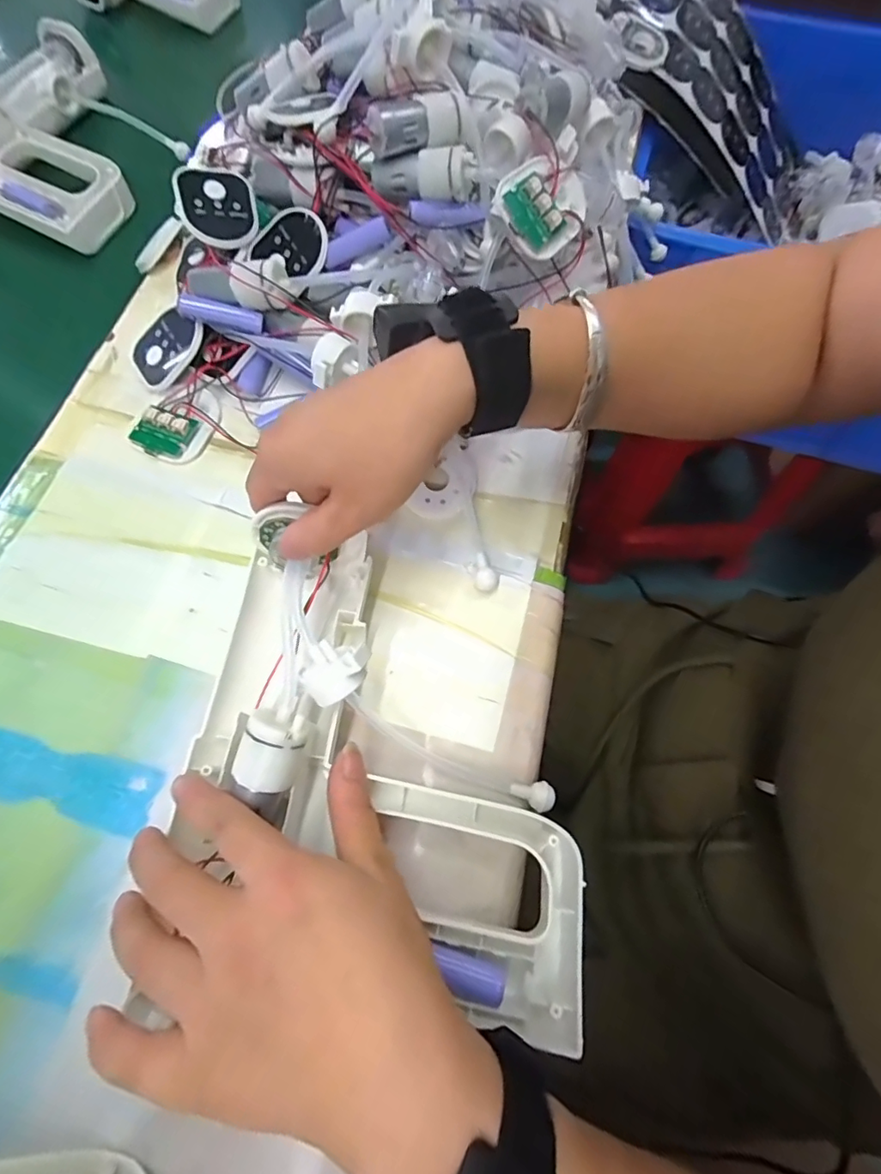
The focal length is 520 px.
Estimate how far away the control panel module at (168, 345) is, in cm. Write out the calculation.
Edge pixels: (198, 322), (146, 385)
True size ≈ 5.5 cm
Apparent size = √((198 - 146)² + (385 - 322)²) = 82 px
Distance from the camera = focal length × true size / apparent size = 520 × 5.5 / 82 = 34.9 cm
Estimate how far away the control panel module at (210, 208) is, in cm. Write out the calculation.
Edge pixels: (174, 208), (256, 208)
True size ≈ 5.5 cm
Apparent size = 256 - 174 = 82 px
Distance from the camera = focal length × true size / apparent size = 520 × 5.5 / 82 = 34.9 cm
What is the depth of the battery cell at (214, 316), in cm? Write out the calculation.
Edge pixels: (176, 304), (264, 327)
True size ≈ 5.7 cm
Apparent size = √((264 - 176)² + (327 - 304)²) = 91 px
Distance from the camera = focal length × true size / apparent size = 520 × 5.7 / 91 = 32.6 cm
